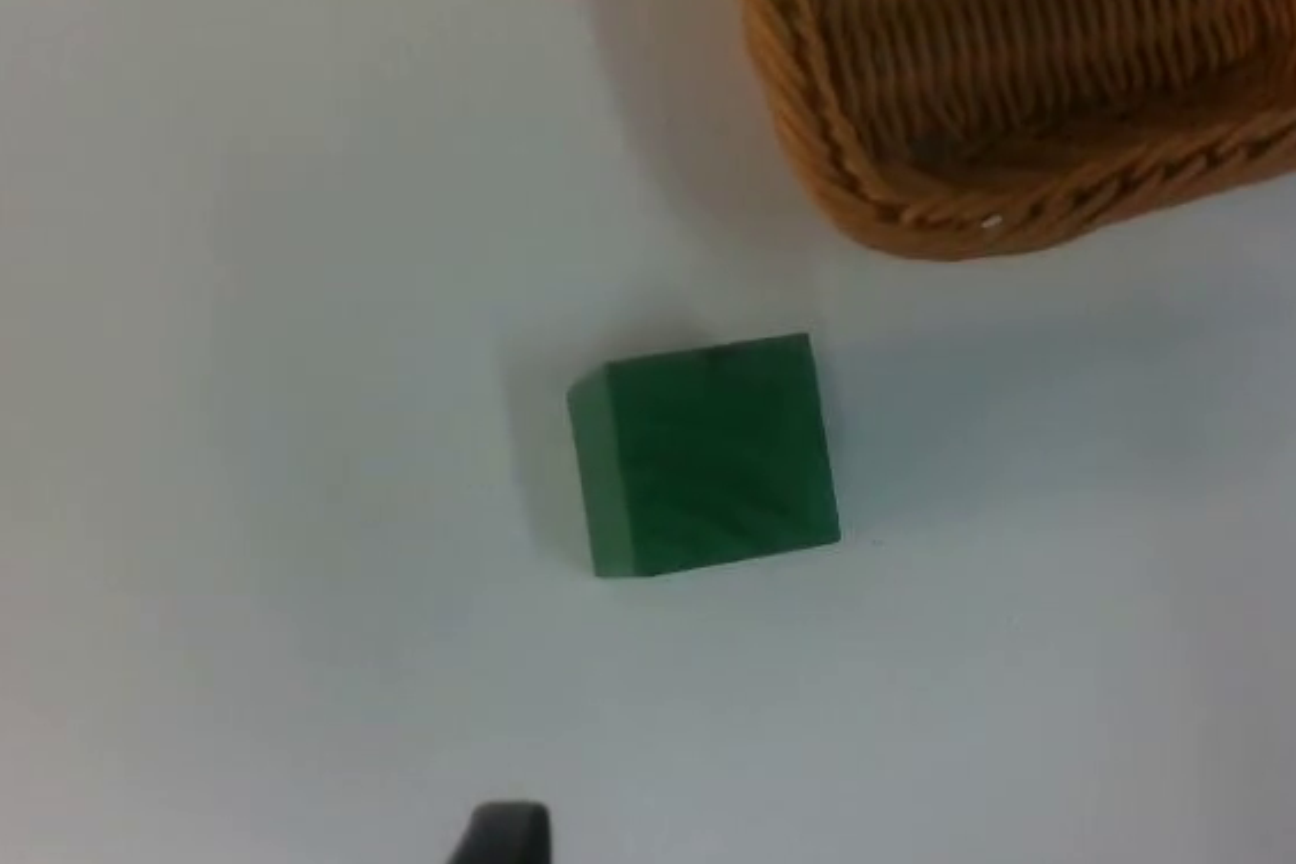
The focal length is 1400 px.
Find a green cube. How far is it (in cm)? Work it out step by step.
Position in the image: (708, 453)
Opposite edges: (686, 351), (719, 564)
Size in pixels = √((719 - 686)² + (564 - 351)²) = 216 px
Actual size ≈ 4.8 cm
Depth = focal length · actual size / size in pixels = 1400 · 4.8 / 216 = 31.1 cm
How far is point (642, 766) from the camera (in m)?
0.356
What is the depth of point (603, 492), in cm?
33.3
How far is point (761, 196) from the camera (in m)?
0.370
